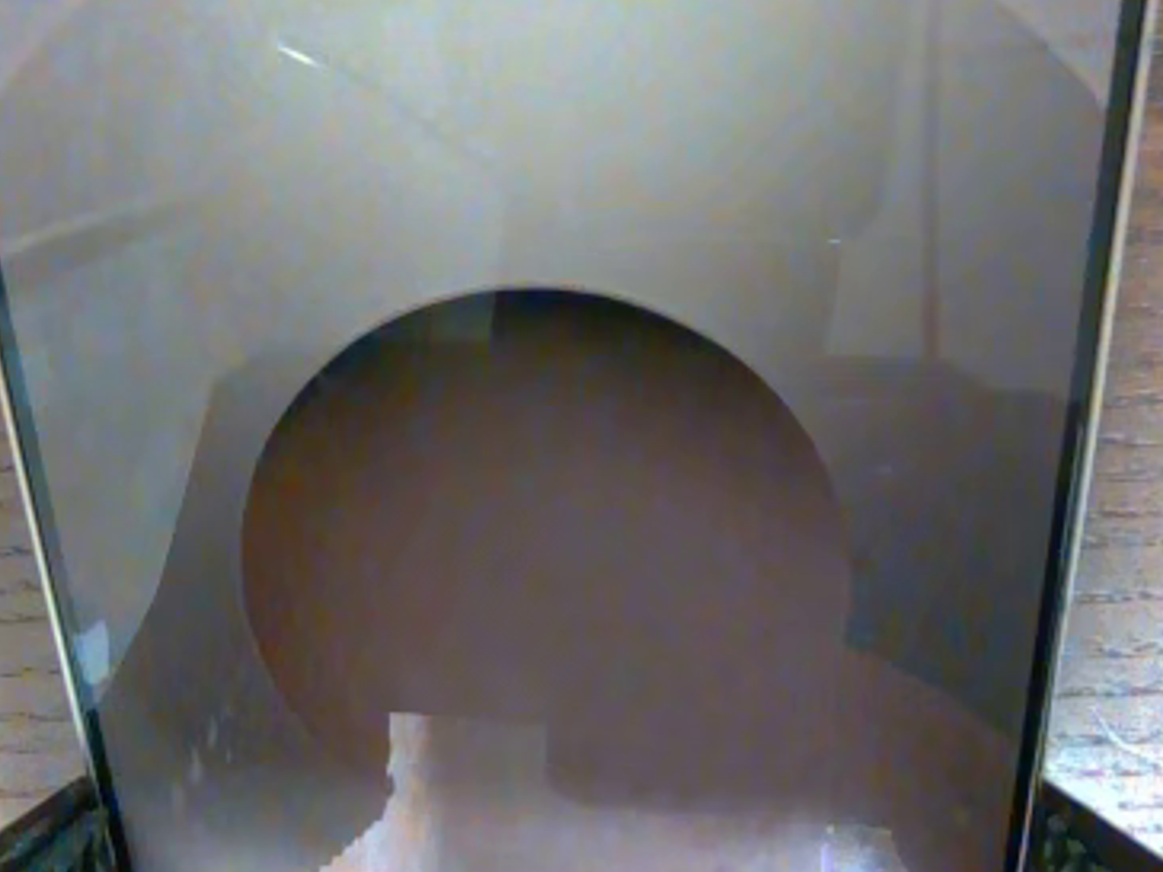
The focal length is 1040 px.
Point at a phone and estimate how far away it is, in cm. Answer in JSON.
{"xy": [544, 218], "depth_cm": 7.0}
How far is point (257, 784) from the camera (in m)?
0.086
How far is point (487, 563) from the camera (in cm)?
7.9
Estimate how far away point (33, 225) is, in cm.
7.1
